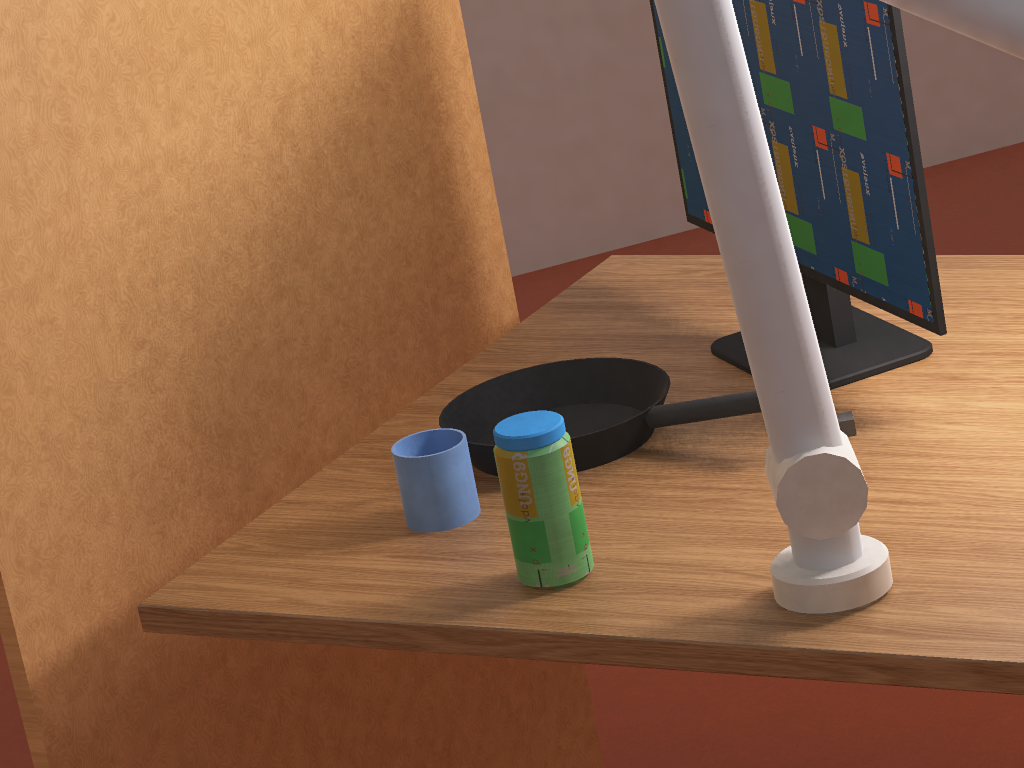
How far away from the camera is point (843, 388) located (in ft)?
11.441

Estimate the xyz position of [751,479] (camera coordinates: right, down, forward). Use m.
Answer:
(0.231, 0.092, 3.297)

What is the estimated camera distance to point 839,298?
11.685 ft

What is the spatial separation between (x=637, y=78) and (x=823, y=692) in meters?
2.370

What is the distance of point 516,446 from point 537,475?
1.29 inches

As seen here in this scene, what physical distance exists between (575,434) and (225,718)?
1.684ft

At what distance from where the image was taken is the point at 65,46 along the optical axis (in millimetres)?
3409

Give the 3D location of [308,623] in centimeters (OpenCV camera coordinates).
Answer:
(-19.0, 22.3, 317.8)

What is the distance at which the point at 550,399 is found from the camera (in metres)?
3.578

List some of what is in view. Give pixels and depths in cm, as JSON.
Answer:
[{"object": "pan", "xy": [589, 405], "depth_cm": 356.4}, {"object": "monitor", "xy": [836, 175], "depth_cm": 342.8}]

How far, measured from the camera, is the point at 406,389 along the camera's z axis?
155.76 inches

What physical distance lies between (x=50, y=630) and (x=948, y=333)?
0.983 m

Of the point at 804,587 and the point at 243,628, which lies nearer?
the point at 804,587

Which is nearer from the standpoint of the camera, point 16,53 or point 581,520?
point 581,520

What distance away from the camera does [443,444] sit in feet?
11.022

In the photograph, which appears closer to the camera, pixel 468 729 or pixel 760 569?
pixel 760 569

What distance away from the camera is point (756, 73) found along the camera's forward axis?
11.592ft

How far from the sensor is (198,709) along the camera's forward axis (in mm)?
3622
